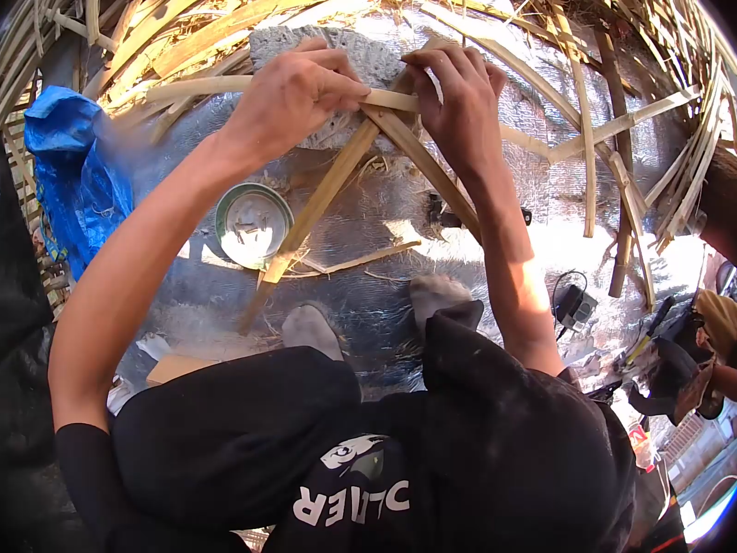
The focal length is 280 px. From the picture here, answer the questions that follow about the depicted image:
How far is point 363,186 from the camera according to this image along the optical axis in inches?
15.02

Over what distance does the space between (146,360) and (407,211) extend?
74.8 centimetres

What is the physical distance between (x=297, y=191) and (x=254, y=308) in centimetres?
18.5

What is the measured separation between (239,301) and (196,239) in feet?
0.445

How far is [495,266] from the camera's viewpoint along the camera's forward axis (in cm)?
30.7

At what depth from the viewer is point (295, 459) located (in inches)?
8.67

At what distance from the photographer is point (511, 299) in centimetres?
30.5

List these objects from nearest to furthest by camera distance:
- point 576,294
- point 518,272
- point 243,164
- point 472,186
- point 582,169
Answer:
point 243,164
point 472,186
point 518,272
point 582,169
point 576,294

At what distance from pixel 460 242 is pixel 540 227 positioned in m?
0.144

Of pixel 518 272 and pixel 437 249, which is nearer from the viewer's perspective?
pixel 518 272

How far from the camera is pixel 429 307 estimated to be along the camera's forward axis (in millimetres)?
431

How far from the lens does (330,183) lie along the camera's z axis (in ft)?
0.979

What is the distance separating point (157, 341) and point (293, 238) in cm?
50.6

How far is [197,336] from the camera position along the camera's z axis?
0.503 m

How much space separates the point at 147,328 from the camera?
0.513 metres

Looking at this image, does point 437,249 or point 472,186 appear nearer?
point 472,186

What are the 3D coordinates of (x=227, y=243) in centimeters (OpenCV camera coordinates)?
(-22.9, -5.4, 41.8)

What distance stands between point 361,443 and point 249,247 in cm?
33.2

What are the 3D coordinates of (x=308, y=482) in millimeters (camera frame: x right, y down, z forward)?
(-49, 176, 190)

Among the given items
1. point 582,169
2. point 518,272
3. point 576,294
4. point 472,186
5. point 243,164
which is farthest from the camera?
point 576,294

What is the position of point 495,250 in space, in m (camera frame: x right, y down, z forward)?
(0.142, -0.028, 0.293)

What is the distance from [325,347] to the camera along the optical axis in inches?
18.41

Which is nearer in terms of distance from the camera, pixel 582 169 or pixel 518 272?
pixel 518 272
